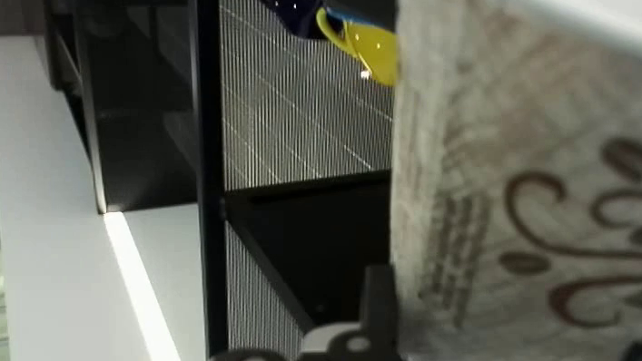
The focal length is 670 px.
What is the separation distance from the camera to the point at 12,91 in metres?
2.792

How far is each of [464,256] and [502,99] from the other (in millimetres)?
33

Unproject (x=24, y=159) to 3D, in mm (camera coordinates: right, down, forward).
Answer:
(-950, -65, 2280)

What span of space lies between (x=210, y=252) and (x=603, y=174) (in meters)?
0.732

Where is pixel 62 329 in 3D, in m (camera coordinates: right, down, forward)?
(-0.577, 0.338, 1.547)

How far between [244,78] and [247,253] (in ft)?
2.527

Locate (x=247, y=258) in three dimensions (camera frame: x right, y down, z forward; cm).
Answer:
(-8.3, 9.0, 77.3)

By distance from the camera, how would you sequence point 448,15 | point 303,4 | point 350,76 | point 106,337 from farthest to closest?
point 106,337, point 350,76, point 303,4, point 448,15

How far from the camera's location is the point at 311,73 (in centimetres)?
114.6

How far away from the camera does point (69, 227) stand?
1.933 metres

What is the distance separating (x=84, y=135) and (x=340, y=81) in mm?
1641

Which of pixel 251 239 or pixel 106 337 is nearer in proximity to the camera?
pixel 251 239

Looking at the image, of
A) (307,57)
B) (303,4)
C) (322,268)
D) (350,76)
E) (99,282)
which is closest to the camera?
(303,4)

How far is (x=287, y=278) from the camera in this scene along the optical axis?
25.12 inches

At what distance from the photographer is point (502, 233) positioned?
3.72 inches

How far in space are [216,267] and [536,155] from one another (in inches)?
29.09

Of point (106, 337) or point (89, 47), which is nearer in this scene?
point (106, 337)

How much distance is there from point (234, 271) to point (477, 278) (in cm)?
72.4

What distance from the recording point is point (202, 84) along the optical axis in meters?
0.810

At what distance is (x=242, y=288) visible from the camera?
823 millimetres

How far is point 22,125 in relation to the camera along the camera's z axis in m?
2.504

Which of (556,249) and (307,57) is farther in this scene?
(307,57)

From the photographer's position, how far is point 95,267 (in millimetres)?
1763
